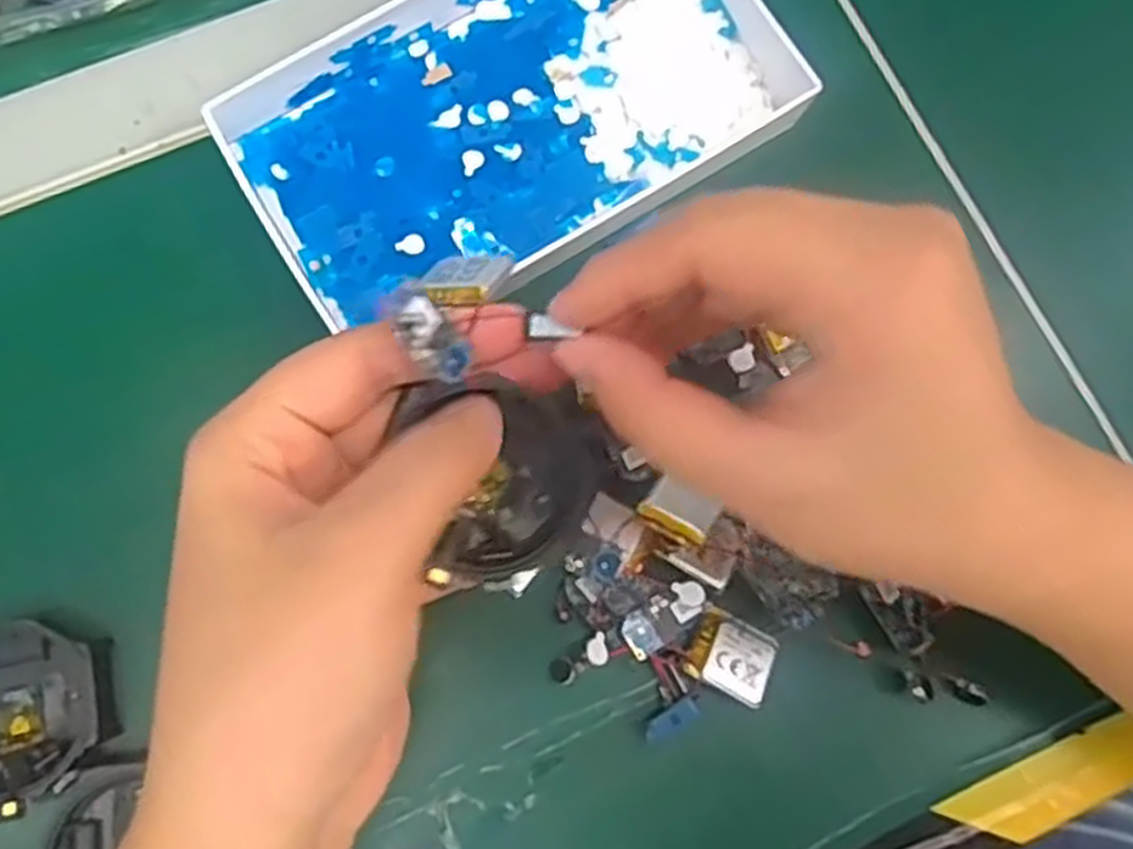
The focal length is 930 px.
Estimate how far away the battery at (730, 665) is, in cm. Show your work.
Edge pixels: (690, 636), (770, 677)
Real span ≈ 2.6 cm
Apparent span = √((770 - 690)² + (677 - 636)²) = 90 px
Distance = focal length × real span / apparent span = 930 × 2.6 / 90 = 26.9 cm
